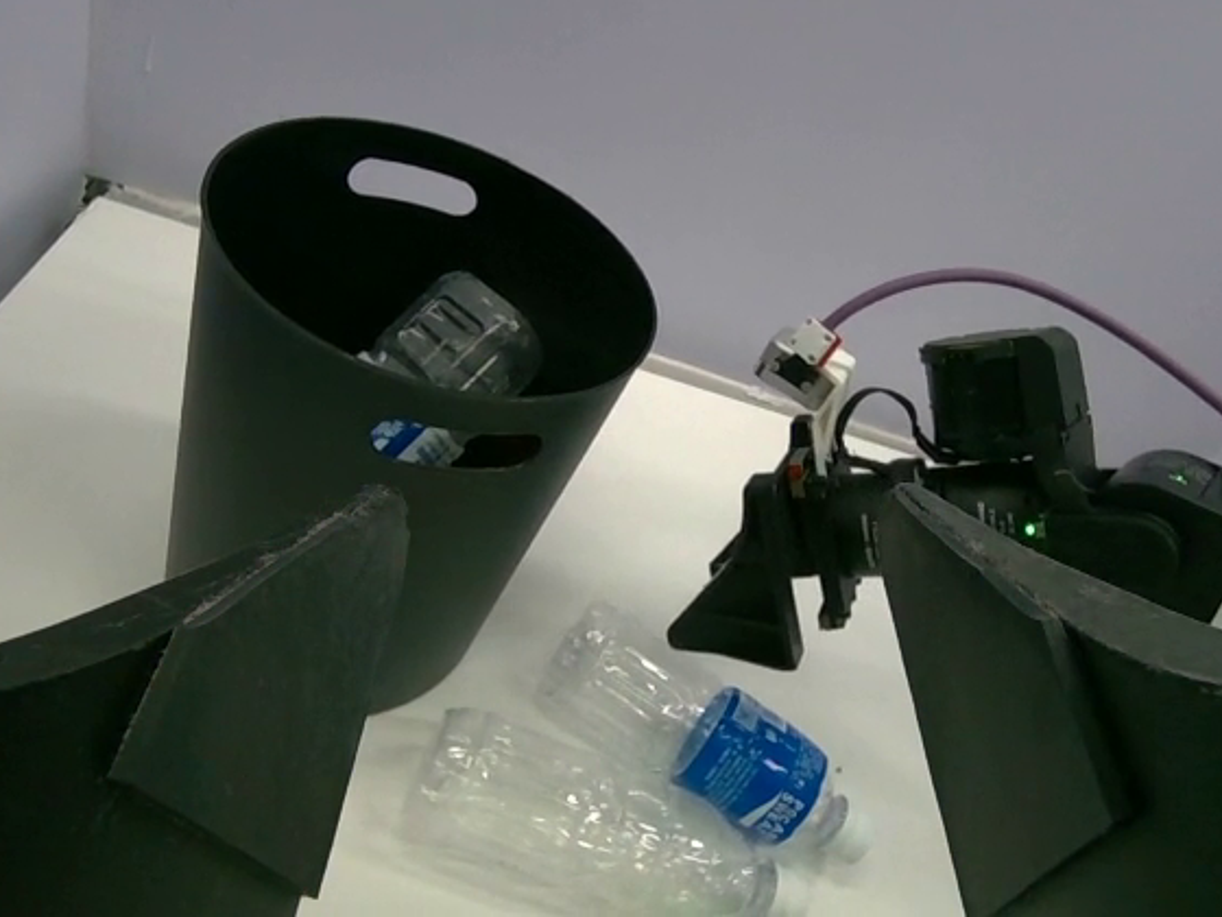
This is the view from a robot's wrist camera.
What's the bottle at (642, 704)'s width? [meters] 0.062 meters
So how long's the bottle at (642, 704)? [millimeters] 216 millimeters
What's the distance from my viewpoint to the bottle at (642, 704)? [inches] 21.0 inches
